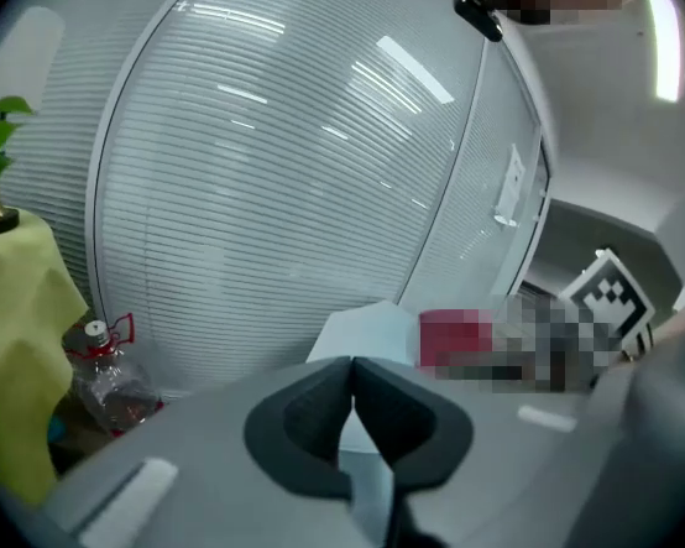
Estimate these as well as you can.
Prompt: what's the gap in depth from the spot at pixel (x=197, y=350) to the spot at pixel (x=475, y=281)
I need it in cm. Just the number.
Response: 59.8

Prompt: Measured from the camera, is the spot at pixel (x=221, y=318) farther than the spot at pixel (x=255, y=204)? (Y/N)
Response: Y.

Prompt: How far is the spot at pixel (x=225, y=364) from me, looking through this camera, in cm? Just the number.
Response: 58.6

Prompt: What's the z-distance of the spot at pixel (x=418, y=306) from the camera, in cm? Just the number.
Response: 91.8

